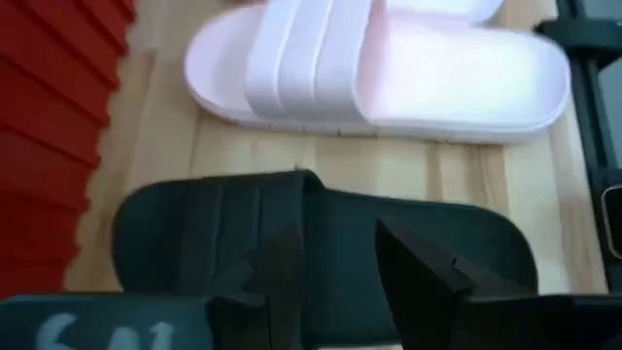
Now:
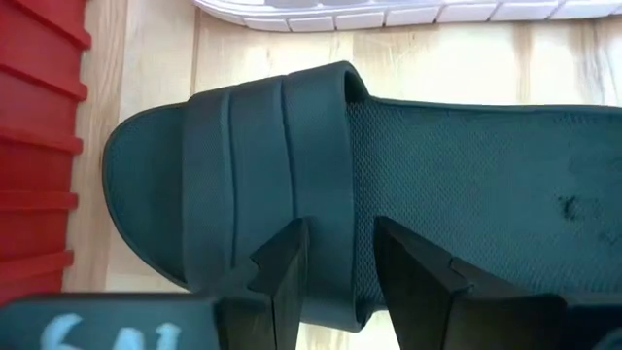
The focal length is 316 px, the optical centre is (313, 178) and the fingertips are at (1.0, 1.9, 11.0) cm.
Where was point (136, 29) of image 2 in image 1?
[148, 118]
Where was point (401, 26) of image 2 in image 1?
[351, 136]
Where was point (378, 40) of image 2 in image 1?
[334, 143]
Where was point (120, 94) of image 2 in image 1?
[130, 166]
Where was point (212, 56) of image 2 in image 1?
[208, 143]
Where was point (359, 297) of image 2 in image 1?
[309, 332]
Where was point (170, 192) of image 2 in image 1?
[169, 249]
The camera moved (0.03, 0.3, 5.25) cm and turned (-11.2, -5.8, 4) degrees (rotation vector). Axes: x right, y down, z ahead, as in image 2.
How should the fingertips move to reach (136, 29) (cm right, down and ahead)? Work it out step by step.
In image 1: (148, 118)
Lens distortion: small
With the camera's turn undone = (148, 118) rotated by (11.2, 5.8, -4) degrees = (173, 66)
Shift in x = 173 - 136 = 37 px
Pixels from centre = 173 - 313 = -140 px
Depth = (focal length * move right - pixels from centre * move ahead) / shift = (316 * 0.03 - (-140) * 5.25) / 37 = (9.48 - (-735)) / 37 = 744.48 / 37 = 20.1 cm
Right of the camera ~ -11.4 cm
Down from the camera ~ -9.6 cm
Offset = (right, down, depth) - fingertips = (-11.4, -9.6, 20.1) - (1.0, 1.9, 11.0) = (-12.4, -11.5, 9.1) cm
Would closing now pinch that exact spot? no
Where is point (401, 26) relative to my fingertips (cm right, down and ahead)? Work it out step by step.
In image 1: (351, 136)
Lens distortion: small
With the camera's turn undone = (351, 136) rotated by (11.2, 5.8, -4) degrees = (381, 65)
Shift in y = 65 - 26 = 39 px
Pixels from centre = 65 - 178 = -113 px
Depth = (focal length * move down - pixels from centre * move ahead) / shift = (316 * 0.3 - (-113) * 5.25) / 39 = (94.8 - (-593.25)) / 39 = 688.05 / 39 = 17.6 cm
Right of the camera = (x - centre x) * depth / focal length = (401 - 313) * 17.6 / 316 = 4.9 cm
Down from the camera = (y - centre y) * depth / focal length = (26 - 178) * 17.6 / 316 = -8.5 cm
Offset = (right, down, depth) - fingertips = (4.9, -8.5, 17.6) - (1.0, 1.9, 11.0) = (3.9, -10.4, 6.6) cm
Would closing now pinch that exact spot? no
